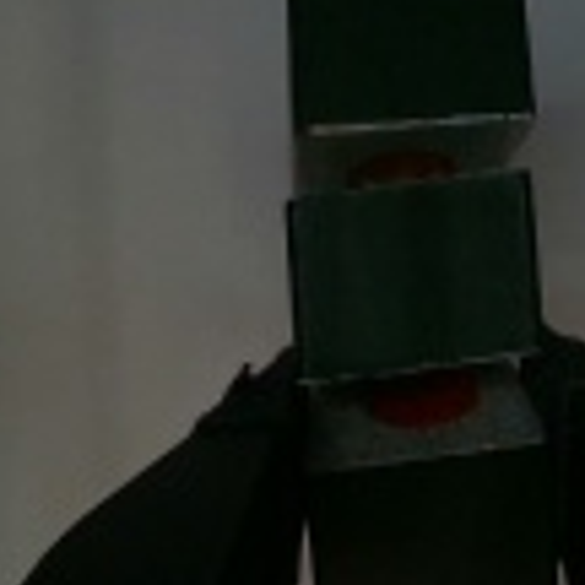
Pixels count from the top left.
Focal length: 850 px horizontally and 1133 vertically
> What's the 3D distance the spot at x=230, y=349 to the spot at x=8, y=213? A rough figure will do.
6 centimetres
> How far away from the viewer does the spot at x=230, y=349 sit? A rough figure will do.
21 centimetres
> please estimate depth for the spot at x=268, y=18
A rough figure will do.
20 centimetres
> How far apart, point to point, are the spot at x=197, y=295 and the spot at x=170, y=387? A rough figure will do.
2 centimetres
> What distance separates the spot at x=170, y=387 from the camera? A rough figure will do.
21 centimetres
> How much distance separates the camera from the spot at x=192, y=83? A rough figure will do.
20 centimetres
